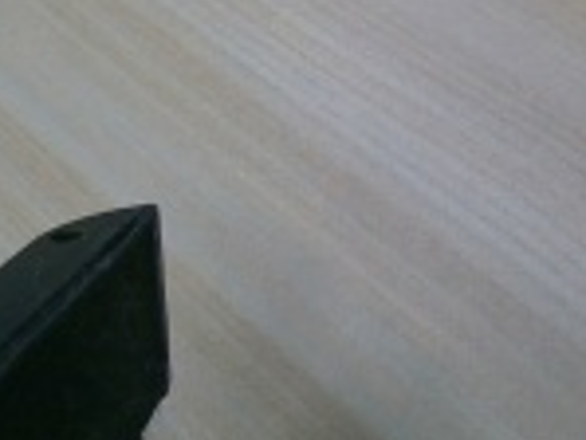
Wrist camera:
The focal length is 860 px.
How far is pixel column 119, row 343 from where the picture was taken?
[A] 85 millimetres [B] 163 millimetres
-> [A] 85 millimetres
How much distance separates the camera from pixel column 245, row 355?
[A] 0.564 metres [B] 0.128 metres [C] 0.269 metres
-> [B] 0.128 metres
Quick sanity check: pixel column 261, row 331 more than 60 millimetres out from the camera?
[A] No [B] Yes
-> [B] Yes
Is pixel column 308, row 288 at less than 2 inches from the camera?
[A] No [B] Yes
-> [A] No
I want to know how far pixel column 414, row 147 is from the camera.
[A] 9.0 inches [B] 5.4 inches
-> [B] 5.4 inches
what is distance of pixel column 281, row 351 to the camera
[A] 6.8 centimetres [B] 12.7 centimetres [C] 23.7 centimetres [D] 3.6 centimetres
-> [B] 12.7 centimetres
